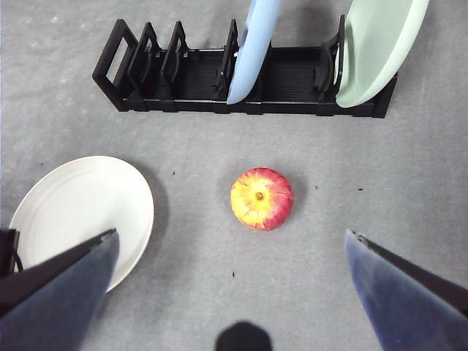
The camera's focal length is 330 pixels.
- gripper line to the black plate rack at (191, 81), vertical (wrist cam): 2 cm up
- the apple at (262, 199) z-depth: 36 cm
- forward reach from the gripper tips to the black plate rack at (191, 81): 43 cm
- side offset from the gripper to the black plate rack at (191, 81): 8 cm to the left
- lateral correction for the apple at (262, 199): right
